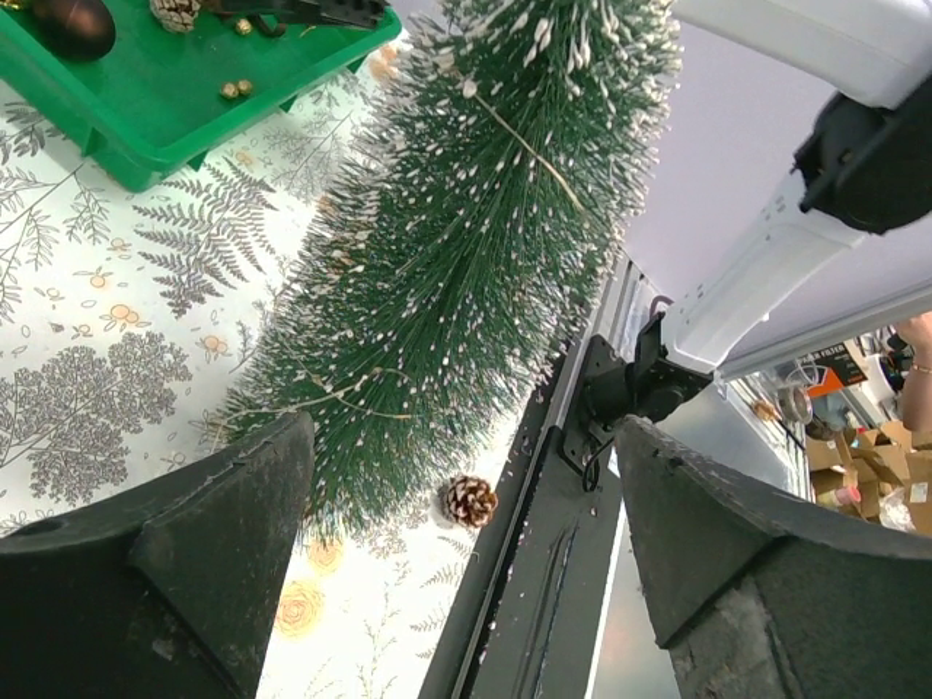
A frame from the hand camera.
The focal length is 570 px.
1. Not the length, the width: how wide is the brown pine cone at (471, 501)? I need it in inches.
1.7 inches
2. What distance is there between the brown pine cone at (471, 501) and the green tray at (143, 109)? I need it in inches.
15.9 inches
